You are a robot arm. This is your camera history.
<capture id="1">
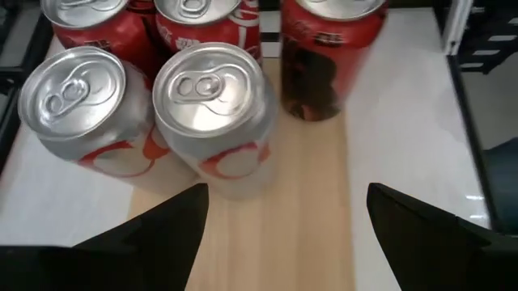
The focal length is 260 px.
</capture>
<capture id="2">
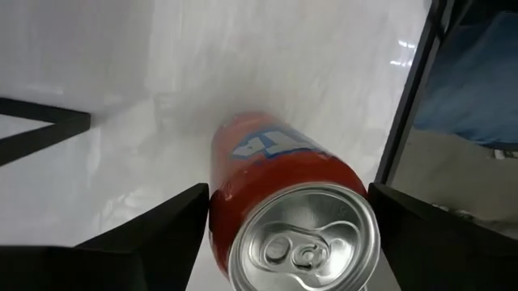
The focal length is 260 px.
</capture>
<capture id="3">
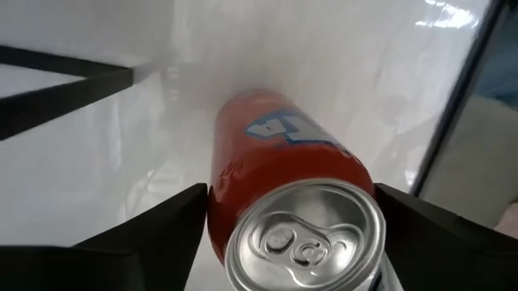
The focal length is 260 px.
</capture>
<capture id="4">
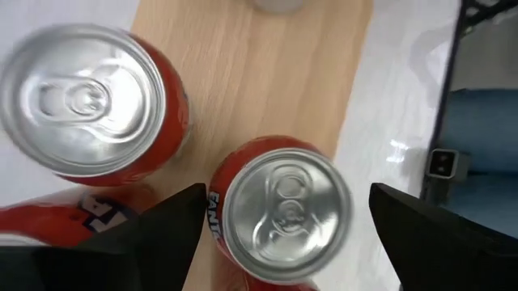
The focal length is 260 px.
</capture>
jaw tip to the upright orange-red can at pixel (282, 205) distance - 0.5 centimeters
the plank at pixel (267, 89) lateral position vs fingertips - left: 0.5 centimeters
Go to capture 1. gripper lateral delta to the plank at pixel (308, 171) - right: 3.1 centimeters
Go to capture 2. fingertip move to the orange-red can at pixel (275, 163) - left: 0.5 centimeters, up: 2.0 centimeters, back: 1.5 centimeters
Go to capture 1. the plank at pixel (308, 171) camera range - 23.6 centimeters
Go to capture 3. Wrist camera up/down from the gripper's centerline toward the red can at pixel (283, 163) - up
